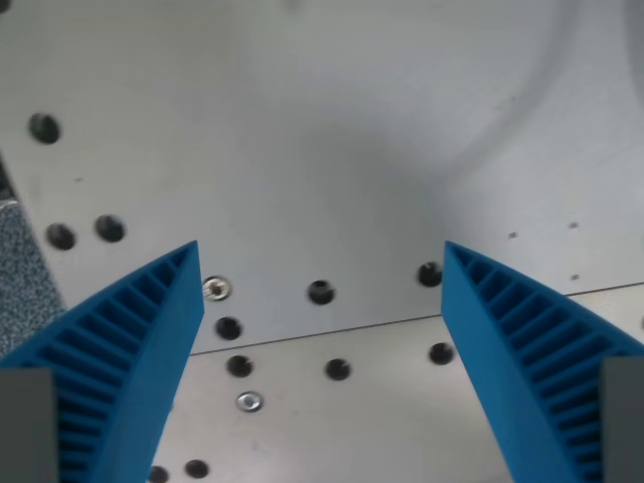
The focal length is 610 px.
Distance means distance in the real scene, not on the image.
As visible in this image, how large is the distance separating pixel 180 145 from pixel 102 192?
5.6 cm

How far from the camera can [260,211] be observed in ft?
1.198

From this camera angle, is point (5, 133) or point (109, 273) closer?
point (5, 133)

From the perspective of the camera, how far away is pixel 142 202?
0.361m

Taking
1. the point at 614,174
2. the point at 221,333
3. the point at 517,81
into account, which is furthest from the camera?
the point at 221,333

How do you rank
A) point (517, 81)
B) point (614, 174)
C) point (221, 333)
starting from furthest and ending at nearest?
point (221, 333) → point (614, 174) → point (517, 81)

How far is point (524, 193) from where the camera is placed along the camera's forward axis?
0.364 metres

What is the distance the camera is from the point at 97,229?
14.51 inches

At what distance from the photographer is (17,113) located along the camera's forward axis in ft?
1.107

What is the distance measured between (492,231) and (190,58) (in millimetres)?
203

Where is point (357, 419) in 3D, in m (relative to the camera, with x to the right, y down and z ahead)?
(0.023, 0.122, 0.434)

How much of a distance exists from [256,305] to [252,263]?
0.101ft

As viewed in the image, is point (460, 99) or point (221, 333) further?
point (221, 333)

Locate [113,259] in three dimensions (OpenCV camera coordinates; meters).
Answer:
(-0.131, 0.007, 0.377)

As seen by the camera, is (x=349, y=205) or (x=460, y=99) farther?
(x=349, y=205)

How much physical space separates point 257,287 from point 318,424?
0.387 ft

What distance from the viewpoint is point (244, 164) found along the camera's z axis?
1.156ft

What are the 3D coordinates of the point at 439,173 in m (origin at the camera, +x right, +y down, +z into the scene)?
(0.067, -0.044, 0.358)

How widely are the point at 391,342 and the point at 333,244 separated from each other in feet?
0.273

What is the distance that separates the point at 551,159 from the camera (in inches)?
13.99

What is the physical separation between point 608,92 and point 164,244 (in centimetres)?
27.1

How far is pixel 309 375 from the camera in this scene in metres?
0.417

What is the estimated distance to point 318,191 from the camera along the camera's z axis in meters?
0.360
